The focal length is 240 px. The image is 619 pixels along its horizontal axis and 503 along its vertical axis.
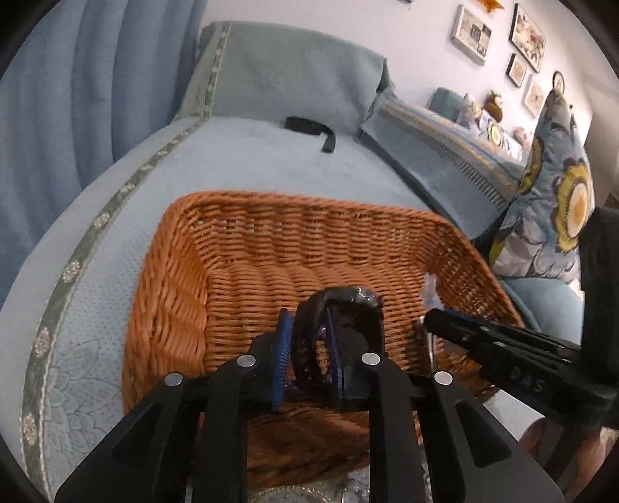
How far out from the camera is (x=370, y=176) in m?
0.51

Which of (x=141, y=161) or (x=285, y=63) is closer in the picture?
(x=141, y=161)

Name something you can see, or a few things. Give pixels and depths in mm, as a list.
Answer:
- pillow (293, 73): 722 mm
- pale blue bedspread (240, 163): 398 mm
- black wristwatch (348, 305): 130 mm

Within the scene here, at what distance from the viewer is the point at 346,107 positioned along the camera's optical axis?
827mm

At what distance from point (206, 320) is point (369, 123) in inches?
37.33

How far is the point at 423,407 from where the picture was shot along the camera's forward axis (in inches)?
2.39

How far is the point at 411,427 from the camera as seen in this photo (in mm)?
46

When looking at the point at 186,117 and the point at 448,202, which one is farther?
the point at 186,117

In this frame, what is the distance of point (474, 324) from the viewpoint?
120mm

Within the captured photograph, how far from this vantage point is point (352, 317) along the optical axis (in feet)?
0.44

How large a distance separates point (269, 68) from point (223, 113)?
0.827ft

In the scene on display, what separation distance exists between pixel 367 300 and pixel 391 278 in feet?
0.36

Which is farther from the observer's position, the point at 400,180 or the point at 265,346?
the point at 400,180

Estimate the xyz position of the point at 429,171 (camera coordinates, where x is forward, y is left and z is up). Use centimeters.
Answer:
(53.7, -31.5, 22.0)

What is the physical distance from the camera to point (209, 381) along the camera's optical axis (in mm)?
66

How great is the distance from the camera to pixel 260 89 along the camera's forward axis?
73.3 cm

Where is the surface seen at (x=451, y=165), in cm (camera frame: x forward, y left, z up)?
(47.5, -34.7, 21.9)

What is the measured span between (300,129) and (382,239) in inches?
26.49
